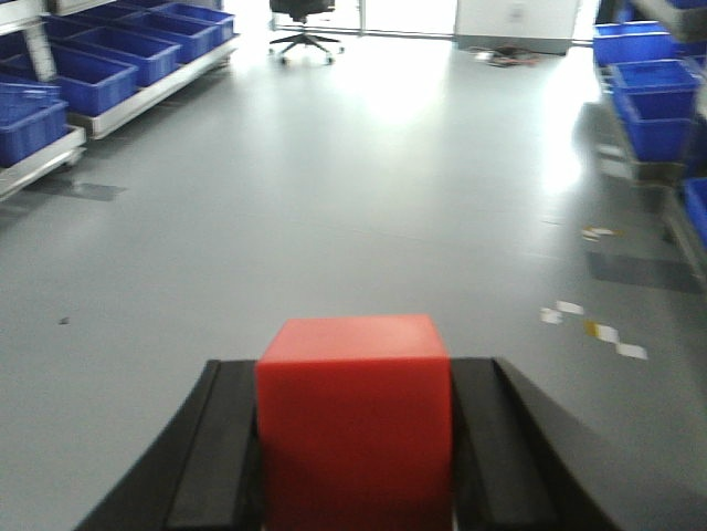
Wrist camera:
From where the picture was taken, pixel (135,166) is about 262.0 cm away.
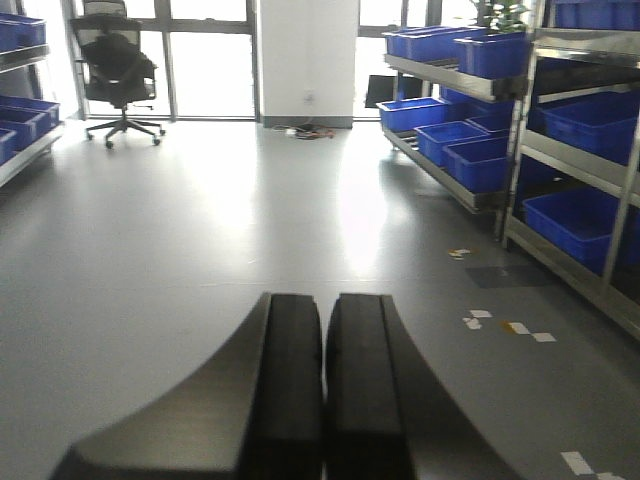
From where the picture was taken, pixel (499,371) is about 152.5 cm away.
